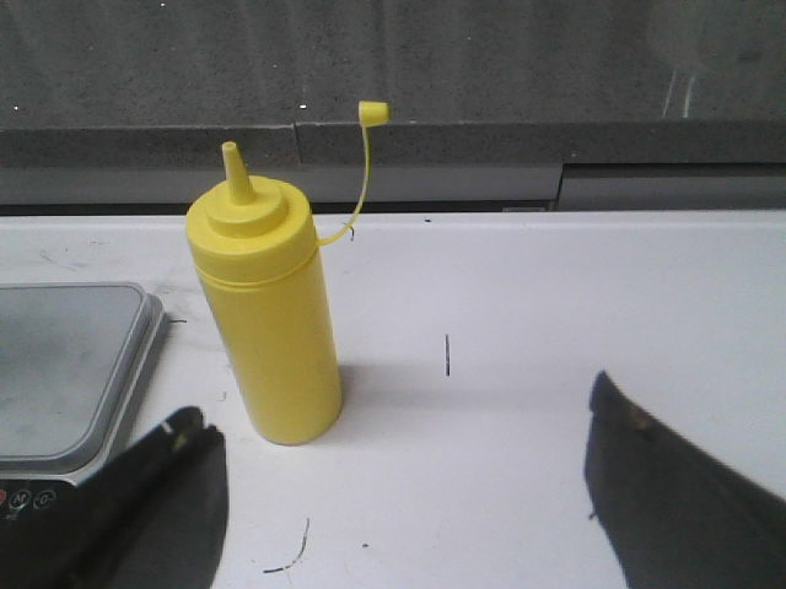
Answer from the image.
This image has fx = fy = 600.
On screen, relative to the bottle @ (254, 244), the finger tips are lower.
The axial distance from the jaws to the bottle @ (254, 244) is 17 centimeters.
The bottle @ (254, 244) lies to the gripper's left.
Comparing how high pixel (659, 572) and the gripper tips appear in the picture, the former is lower.
